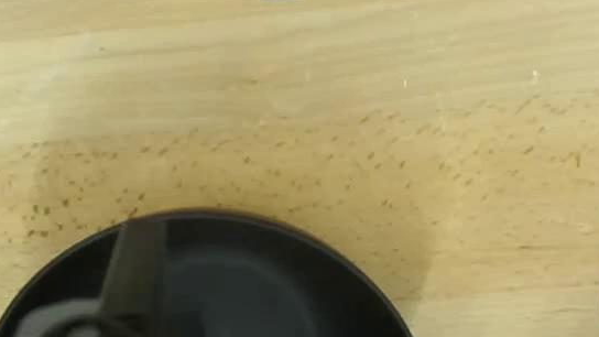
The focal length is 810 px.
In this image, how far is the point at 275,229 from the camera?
327 millimetres

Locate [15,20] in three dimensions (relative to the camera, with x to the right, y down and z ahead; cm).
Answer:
(-11.9, -6.2, 33.9)

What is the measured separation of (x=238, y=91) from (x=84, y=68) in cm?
6.6

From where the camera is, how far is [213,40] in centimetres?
33.7

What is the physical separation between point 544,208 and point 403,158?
64 mm

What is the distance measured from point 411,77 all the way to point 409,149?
30mm

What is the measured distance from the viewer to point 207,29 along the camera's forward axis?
0.336 metres

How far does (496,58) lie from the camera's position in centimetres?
33.7

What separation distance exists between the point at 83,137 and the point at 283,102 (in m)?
0.088

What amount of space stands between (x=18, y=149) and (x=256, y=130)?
0.106m

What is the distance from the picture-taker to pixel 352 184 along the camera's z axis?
348 mm

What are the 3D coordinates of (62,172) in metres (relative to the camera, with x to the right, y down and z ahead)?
(-0.105, 0.002, 0.353)

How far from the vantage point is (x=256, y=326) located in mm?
359

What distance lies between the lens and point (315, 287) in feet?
1.140

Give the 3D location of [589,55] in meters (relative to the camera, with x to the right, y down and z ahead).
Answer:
(0.117, -0.045, 0.337)

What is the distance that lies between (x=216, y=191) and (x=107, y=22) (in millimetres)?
84

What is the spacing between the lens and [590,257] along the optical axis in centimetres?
35.3

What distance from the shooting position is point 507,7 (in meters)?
0.333
